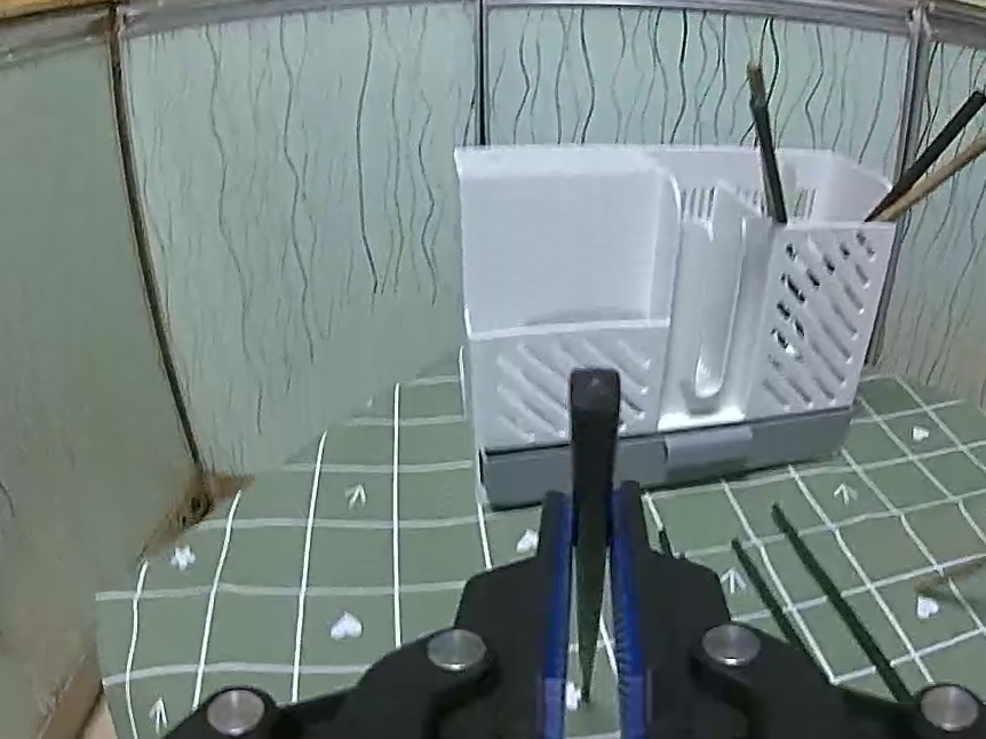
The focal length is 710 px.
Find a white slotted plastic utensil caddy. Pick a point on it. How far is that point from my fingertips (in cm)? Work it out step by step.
Where the fingertips would meet: at (582, 527), depth ≈ 13.1 cm
White slotted plastic utensil caddy: at (651, 264), depth ≈ 36.0 cm
Forward = object depth − fingertip depth = 36.0 − 13.1 = 22.9 cm
Right of the fingertips ≈ 3.5 cm
Down from the fingertips ≈ -7.6 cm
Straight-line distance = √(forward² + right² + down²) = √(22.9² + 3.5² + (-7.6)²) = 24.4 cm
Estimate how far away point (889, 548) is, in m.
0.36
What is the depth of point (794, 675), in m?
0.07
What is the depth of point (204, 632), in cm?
28.7
